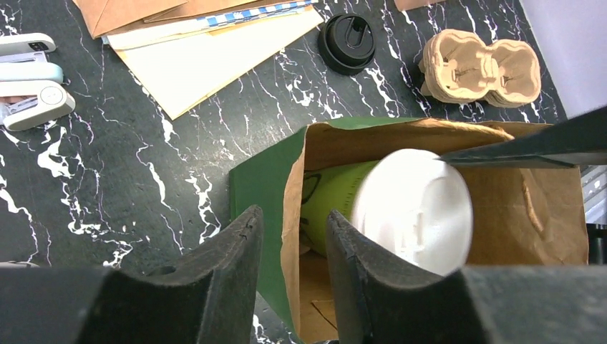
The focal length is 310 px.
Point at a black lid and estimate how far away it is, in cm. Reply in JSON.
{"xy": [346, 42], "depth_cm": 44.4}
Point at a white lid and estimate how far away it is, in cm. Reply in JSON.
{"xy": [411, 211], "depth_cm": 16.4}
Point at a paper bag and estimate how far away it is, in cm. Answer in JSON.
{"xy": [530, 225], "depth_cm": 22.4}
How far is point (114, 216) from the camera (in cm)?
35.6
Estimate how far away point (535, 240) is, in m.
0.223
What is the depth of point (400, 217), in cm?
16.1
